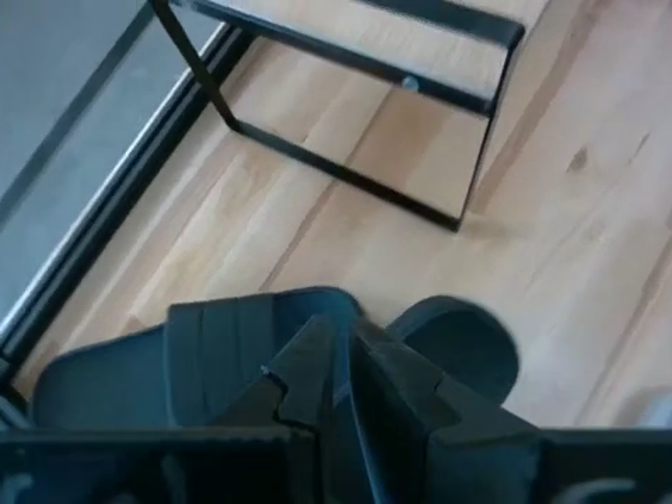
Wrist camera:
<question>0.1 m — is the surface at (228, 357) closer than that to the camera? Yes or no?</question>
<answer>no</answer>
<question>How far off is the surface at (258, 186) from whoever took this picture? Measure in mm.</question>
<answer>355</answer>
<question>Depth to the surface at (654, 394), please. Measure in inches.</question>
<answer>10.9</answer>
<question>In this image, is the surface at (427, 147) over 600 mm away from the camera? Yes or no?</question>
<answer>no</answer>
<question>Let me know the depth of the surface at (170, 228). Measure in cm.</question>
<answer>35.9</answer>
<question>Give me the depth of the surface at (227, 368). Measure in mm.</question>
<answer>261</answer>
